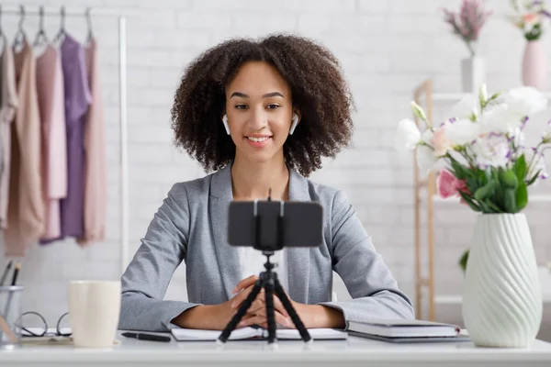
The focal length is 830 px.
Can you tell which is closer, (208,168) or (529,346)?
(529,346)

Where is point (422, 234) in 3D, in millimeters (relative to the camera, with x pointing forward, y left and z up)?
(3742, -664, -230)

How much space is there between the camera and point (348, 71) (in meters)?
3.75

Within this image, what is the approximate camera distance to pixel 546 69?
367cm

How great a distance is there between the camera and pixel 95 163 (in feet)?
10.8

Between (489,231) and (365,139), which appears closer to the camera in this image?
(489,231)

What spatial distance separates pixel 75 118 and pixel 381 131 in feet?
4.41

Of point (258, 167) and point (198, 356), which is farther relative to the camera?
point (258, 167)

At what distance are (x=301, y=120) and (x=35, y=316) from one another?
1982 millimetres

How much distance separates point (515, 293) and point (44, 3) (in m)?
2.94

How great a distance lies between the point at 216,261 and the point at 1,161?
1602mm

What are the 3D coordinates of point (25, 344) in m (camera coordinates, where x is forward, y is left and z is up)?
(1.21, 0.36, -0.23)

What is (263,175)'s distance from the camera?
2051mm

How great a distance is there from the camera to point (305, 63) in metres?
2.02

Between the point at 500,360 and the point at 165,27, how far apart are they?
9.34ft

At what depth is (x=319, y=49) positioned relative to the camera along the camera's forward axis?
6.86 ft

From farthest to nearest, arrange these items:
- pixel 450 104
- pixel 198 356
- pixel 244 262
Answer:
pixel 450 104, pixel 244 262, pixel 198 356

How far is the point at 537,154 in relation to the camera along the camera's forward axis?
1.28 metres

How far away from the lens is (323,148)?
216cm

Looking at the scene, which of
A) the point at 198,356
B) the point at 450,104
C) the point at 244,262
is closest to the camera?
the point at 198,356

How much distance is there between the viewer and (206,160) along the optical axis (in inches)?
86.5

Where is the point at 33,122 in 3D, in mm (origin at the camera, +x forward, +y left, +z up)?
(3256, 948, 239)

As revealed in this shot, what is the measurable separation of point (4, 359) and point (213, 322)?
513 millimetres
